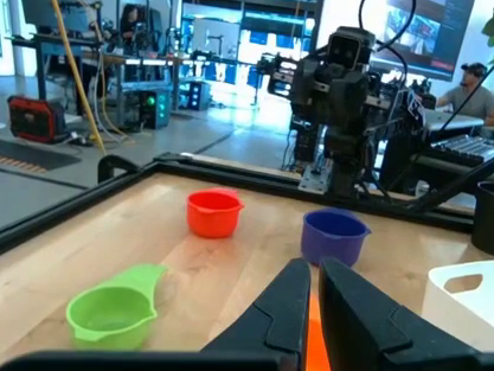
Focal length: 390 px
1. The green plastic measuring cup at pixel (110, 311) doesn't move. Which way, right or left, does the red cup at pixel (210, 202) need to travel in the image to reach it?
Left.
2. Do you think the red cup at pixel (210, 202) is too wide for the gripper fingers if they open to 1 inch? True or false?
True.
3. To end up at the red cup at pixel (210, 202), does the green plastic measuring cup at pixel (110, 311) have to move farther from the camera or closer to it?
Farther.
